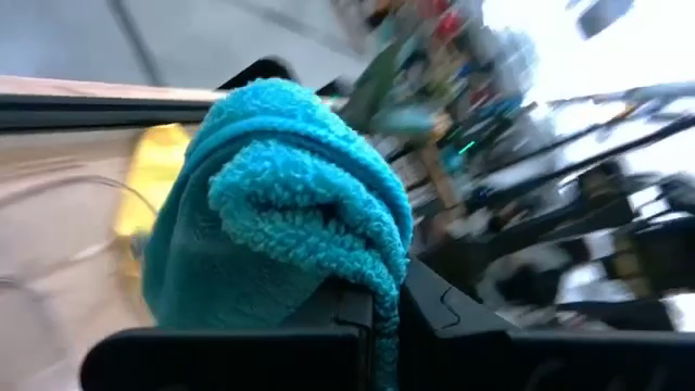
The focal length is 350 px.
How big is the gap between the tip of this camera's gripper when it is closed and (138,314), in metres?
0.24

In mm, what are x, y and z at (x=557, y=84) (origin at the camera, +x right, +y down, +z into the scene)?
(1965, -1086, 3300)

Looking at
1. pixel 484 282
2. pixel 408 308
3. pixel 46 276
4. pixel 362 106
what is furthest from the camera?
pixel 484 282

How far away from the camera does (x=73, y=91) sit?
278 mm

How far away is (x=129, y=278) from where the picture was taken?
26.9 centimetres

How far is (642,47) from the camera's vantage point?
2965mm

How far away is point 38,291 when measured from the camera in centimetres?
22.0

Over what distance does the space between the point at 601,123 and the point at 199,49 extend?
3.21 meters

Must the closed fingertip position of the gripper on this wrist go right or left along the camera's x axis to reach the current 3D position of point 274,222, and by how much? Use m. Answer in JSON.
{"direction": "left", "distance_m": 0.027}

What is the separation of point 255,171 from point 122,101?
292mm

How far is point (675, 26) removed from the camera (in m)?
2.85

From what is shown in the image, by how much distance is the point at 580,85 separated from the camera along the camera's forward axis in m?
3.20

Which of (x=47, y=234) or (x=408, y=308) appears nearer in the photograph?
(x=408, y=308)

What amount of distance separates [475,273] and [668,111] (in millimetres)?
3296

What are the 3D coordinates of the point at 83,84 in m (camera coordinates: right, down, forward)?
(-0.224, -0.096, 0.291)

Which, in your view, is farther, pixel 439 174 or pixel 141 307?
pixel 439 174

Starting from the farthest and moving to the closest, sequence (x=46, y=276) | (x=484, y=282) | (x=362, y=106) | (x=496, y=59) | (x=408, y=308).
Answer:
(x=496, y=59) > (x=484, y=282) > (x=362, y=106) > (x=46, y=276) > (x=408, y=308)

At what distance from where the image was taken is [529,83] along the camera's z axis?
11.206 ft

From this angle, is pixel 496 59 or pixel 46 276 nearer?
pixel 46 276

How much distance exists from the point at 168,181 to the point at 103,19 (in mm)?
1600

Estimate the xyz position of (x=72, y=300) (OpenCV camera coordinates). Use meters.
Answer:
(-0.186, 0.068, 0.233)

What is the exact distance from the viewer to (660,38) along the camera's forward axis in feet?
9.52

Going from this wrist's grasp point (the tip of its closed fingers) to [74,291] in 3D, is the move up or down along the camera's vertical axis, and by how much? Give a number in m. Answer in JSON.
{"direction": "down", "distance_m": 0.044}

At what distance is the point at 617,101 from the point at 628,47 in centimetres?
50.8

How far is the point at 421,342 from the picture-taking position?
64mm

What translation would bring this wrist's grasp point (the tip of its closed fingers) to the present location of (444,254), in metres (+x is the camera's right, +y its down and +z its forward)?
(0.178, 0.092, 0.588)

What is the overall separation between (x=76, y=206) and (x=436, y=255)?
23.43 inches
